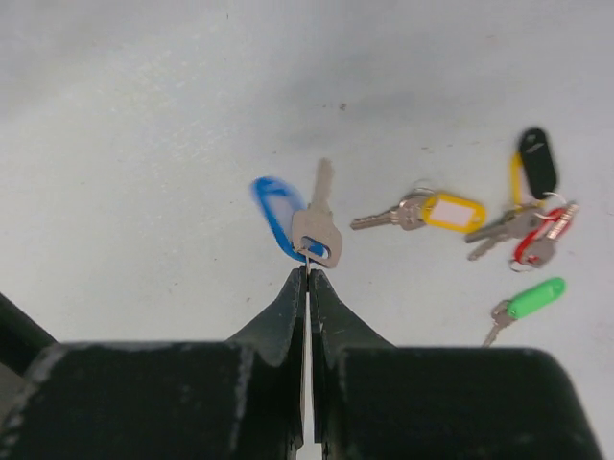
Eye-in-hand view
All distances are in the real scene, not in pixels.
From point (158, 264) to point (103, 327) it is 7.0 centimetres.
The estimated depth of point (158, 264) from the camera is 24.3 centimetres.
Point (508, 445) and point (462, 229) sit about 24.1 centimetres from each other.
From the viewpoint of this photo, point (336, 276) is 26.3 centimetres away.
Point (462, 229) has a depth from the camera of 25.3 centimetres.
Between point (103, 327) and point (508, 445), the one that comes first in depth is point (508, 445).
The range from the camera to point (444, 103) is 21.3 centimetres.
